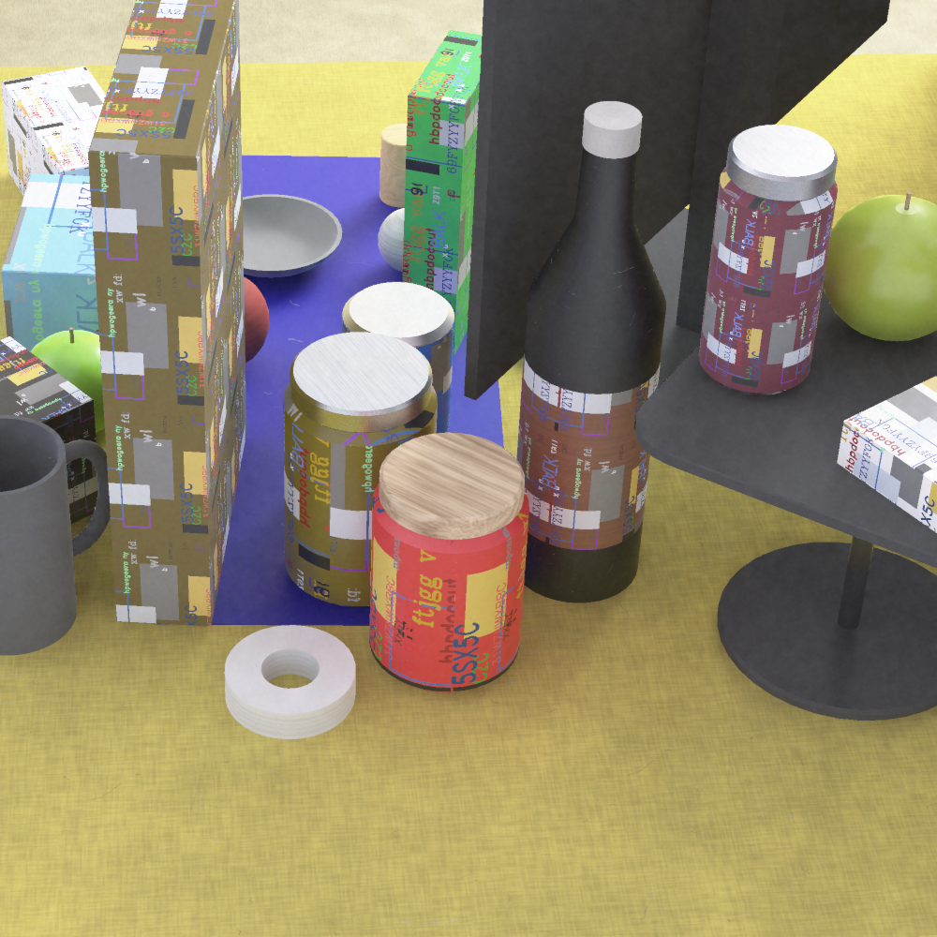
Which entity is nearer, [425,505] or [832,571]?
[425,505]

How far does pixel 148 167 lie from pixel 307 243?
0.50 m

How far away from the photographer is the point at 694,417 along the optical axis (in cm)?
129.6

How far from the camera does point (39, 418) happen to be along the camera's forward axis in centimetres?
140.7

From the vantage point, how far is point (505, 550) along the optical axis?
51.40 inches

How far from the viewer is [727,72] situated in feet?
4.97

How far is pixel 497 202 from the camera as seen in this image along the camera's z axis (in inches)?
52.62

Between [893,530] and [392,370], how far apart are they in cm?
29.9

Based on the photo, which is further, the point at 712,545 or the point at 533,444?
the point at 712,545

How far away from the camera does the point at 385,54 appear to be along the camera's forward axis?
12.142ft

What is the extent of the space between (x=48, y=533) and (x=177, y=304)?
161 mm

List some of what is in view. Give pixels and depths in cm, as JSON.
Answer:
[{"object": "box", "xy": [443, 173], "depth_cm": 153.2}]

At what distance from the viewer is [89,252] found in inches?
61.54

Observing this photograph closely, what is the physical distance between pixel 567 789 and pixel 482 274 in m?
0.29

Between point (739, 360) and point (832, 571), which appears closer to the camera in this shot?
point (739, 360)

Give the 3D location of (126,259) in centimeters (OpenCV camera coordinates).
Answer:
(-17.3, -10.6, 124.4)

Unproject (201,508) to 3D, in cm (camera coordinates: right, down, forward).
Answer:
(-14.6, 2.2, 134.2)

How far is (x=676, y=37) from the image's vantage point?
146.9 centimetres
